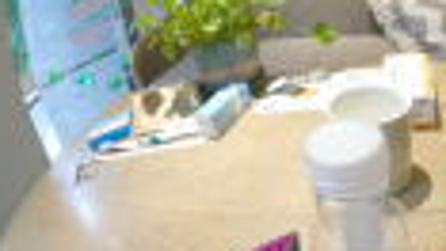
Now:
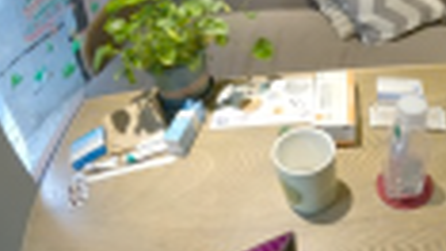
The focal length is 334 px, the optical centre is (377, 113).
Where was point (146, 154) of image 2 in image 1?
[173, 135]
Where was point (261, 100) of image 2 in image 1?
[318, 89]
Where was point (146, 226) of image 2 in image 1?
[151, 207]
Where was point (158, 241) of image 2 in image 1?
[159, 224]
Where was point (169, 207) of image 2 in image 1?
[185, 188]
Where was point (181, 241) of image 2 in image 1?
[187, 227]
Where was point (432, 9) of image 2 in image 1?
out of view
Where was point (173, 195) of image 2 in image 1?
[193, 177]
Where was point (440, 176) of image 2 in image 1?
out of view
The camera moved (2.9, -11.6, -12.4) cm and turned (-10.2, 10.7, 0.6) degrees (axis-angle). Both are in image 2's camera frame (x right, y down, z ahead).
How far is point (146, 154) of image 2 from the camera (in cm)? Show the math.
In image 1: (173, 135)
Lens distortion: too large to triangulate
Estimated depth ≈ 52.3 cm
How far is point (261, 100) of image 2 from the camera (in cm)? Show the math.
In image 1: (318, 89)
Lens distortion: too large to triangulate
Estimated depth ≈ 66.7 cm
